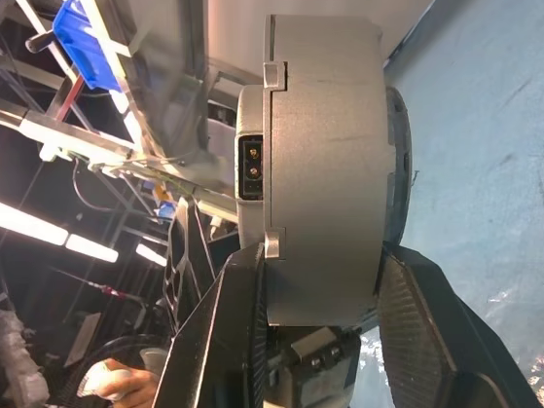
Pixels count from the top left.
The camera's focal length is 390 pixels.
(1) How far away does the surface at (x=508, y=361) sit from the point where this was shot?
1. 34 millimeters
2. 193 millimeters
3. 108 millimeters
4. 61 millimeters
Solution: 4
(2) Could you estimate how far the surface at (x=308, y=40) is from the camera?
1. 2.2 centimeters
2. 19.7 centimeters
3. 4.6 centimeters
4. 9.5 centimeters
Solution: 4
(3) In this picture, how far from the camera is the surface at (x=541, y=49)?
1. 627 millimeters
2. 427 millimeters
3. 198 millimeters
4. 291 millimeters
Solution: 4
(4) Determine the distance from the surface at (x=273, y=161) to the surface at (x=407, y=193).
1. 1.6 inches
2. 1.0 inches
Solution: 1
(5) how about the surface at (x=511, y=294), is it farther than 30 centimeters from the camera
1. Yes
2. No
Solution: 2
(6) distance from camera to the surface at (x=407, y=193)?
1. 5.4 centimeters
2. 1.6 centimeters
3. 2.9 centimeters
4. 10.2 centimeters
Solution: 4
